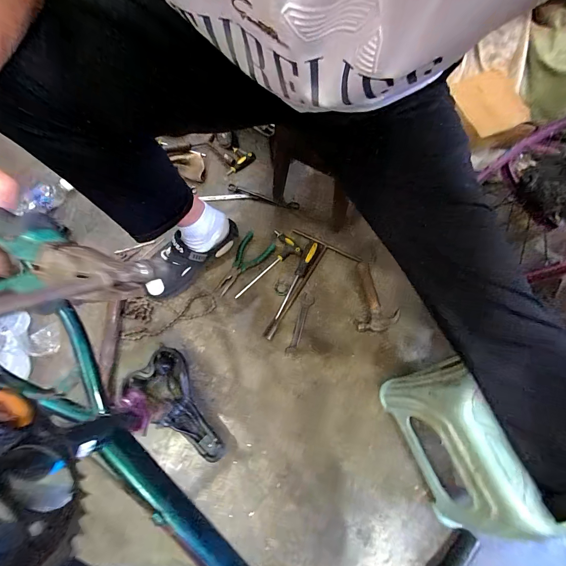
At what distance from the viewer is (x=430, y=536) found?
0.529 m

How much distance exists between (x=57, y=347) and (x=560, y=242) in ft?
3.448

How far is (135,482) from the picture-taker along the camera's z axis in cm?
29.6

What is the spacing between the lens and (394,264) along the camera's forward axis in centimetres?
74.3

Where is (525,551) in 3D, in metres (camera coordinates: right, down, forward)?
(0.456, 0.506, 0.529)

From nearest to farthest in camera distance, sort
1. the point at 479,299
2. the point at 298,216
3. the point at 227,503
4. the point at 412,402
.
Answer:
the point at 479,299 → the point at 412,402 → the point at 227,503 → the point at 298,216

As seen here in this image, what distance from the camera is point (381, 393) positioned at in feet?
2.056

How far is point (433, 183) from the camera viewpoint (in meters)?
0.458

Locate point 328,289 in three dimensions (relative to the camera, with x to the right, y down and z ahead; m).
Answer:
(0.112, 0.019, 0.733)

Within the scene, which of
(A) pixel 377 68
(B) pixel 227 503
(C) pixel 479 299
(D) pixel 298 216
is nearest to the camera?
(A) pixel 377 68

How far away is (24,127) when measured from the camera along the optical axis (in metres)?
0.327

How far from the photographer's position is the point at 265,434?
0.602 metres

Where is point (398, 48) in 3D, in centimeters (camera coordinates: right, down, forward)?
(6.5, -13.1, 17.2)

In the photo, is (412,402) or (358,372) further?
(358,372)

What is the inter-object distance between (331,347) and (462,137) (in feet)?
1.507

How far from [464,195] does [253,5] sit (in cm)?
37.9

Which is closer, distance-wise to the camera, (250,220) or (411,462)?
(411,462)

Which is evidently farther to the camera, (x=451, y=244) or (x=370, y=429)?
(x=370, y=429)

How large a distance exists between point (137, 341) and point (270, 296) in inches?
12.81

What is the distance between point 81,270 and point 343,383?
1.920 feet

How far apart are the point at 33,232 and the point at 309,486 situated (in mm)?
617

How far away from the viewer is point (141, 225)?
1.707 ft

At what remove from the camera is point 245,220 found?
829 mm
